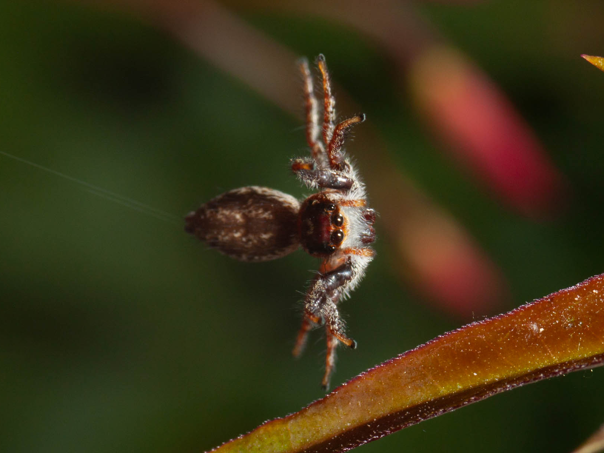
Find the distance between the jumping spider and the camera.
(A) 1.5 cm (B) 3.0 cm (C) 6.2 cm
(B) 3.0 cm
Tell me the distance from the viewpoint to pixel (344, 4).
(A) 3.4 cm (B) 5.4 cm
(A) 3.4 cm
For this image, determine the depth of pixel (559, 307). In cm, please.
1.8 cm
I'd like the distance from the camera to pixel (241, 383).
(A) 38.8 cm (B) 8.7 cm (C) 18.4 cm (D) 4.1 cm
(D) 4.1 cm
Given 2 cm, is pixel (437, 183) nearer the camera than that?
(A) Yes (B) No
(B) No
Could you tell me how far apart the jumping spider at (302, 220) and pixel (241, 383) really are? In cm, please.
1.3 cm
